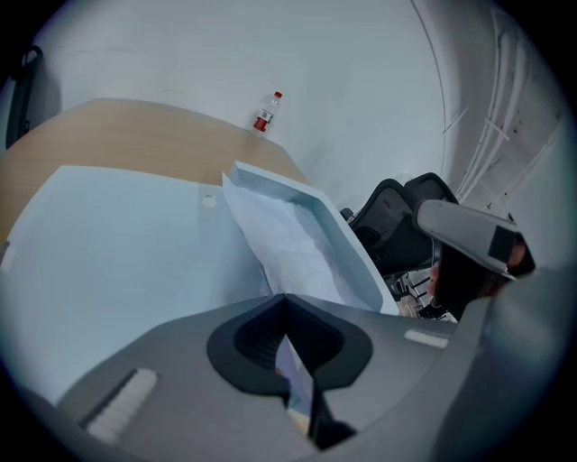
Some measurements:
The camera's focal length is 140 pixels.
Q1. Give me the depth of pixel <185, 210>. [metres] Format: JSON
A1. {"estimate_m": 0.16}

Q2. Based on this photo, what's the distance between pixel <334, 235> and pixel <350, 211> (metres)? Format: JSON
A2. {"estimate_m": 0.93}

Q3. What's nearer the camera in this picture, pixel <334, 235> or pixel <348, 204>? Format: JSON
A3. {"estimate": "pixel <334, 235>"}

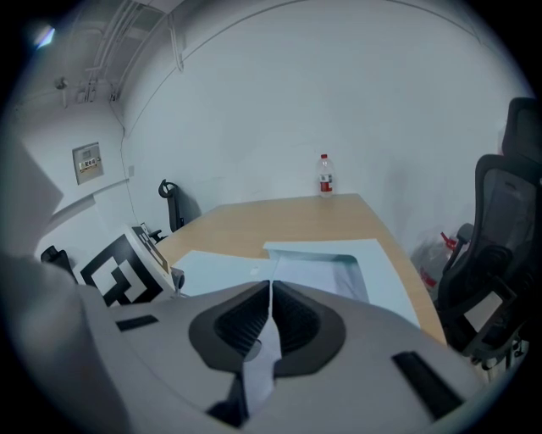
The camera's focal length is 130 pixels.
Q4. Give me the depth of pixel <251, 104>. [metres] Format: JSON
A4. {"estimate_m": 0.60}

Q5. Based on this photo, what's the distance between pixel <378, 127> and pixel <186, 125> (metres)? Format: JSON
A5. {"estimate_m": 1.28}

Q6. What's nearer the camera in this picture, pixel <378, 127> or pixel <186, 125>? Format: JSON
A6. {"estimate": "pixel <378, 127>"}

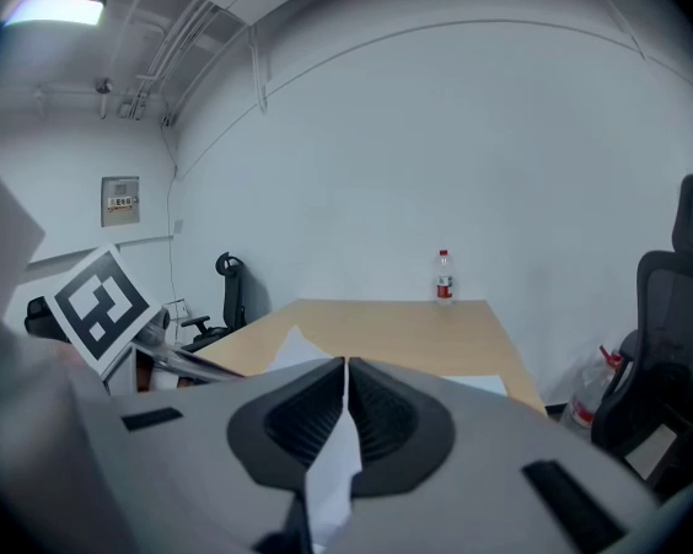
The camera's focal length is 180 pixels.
Q7. Give me the depth of pixel <199, 306>. [metres] Format: JSON
A7. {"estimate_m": 1.85}

Q8. Based on this photo, what's the distance between pixel <337, 198> and pixel <199, 306> (metres)? Format: JSON
A8. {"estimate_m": 2.09}

Q9. What's nearer the camera in this picture, pixel <262, 302> or pixel <414, 157>? Format: JSON
A9. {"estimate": "pixel <414, 157>"}

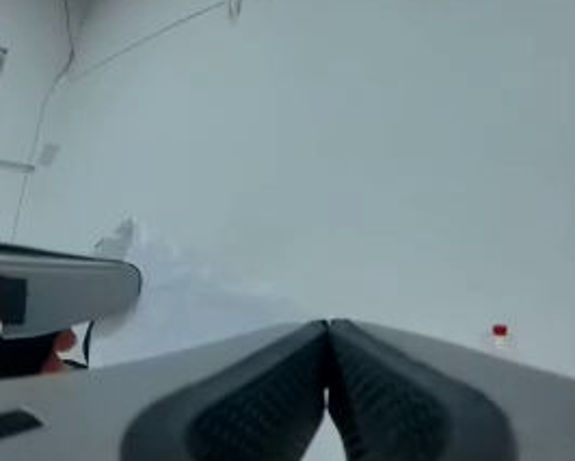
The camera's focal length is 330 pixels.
Q10. Give me the depth of pixel <202, 128>. [metres] Format: JSON
A10. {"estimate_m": 1.18}

Q11. Based on this photo, what's the distance between pixel <210, 174> and pixel <202, 128> (metres)? Format: JSON
A11. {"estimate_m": 0.19}

Q12. What's nearer the camera in this picture, pixel <344, 44> or pixel <111, 42>? Format: JSON
A12. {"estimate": "pixel <344, 44>"}

